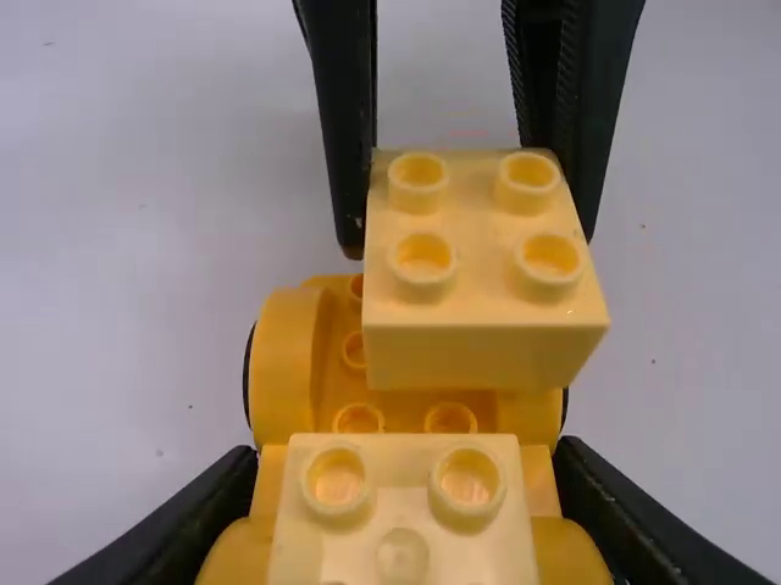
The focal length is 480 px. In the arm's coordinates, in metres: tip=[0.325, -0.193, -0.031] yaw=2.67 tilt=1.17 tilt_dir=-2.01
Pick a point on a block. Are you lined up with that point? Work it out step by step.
Block: pixel (483, 299)
Going straight down, the gripper lands at: (403, 469)
Offset right in the image ~ 0.014 m
Offset up in the image ~ 0.005 m
Image right, in the arm's axes = (cos(yaw), sin(yaw)) = (cos(2.67), sin(2.67)) = (-0.891, 0.454)
Image up, in the arm's axes = (-sin(yaw), cos(yaw)) = (-0.454, -0.891)
Move = offset right * image right + offset up * image up = 0.014 * (-0.891, 0.454) + 0.005 * (-0.454, -0.891) = (-0.015, 0.002) m
New position = tip + move = (0.325, -0.193) + (-0.015, 0.002) = (0.310, -0.191) m
Length of the move = sqrt((-0.015)**2 + 0.002**2) = 0.015 m
Lined up (within 0.02 m)? 0.015 < 0.02, so yes
